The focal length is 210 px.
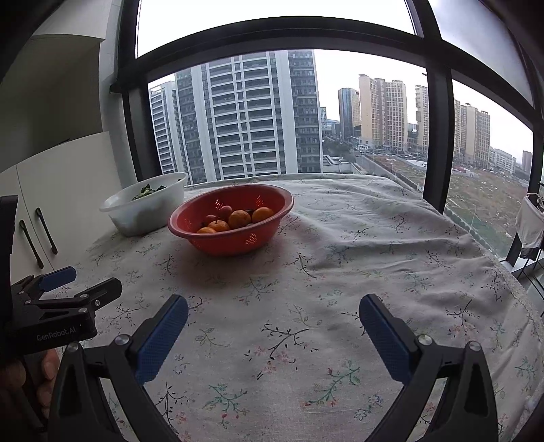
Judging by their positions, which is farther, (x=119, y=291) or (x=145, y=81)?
(x=145, y=81)

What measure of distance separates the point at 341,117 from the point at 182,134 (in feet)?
1.929

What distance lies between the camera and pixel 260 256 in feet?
0.953

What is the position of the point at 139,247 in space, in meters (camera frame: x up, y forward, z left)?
(-0.022, 0.336, 0.254)

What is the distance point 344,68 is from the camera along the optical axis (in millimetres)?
516

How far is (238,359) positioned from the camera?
15.6 centimetres

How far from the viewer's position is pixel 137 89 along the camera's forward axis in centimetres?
50.3

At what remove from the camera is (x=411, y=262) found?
23.9 cm

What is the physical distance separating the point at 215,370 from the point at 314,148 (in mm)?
723

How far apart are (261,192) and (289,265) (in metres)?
0.178

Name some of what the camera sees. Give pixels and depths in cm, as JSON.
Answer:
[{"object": "red colander", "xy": [238, 243], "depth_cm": 26.3}]

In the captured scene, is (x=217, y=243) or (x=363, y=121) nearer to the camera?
(x=217, y=243)

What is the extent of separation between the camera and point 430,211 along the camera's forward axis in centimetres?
31.2

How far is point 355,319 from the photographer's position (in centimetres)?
17.8

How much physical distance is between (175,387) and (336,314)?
0.167 meters

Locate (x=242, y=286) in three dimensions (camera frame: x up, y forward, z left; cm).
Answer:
(-6.0, 24.1, 3.6)

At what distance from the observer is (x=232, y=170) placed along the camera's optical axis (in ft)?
2.465

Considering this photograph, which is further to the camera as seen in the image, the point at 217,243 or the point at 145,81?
the point at 145,81
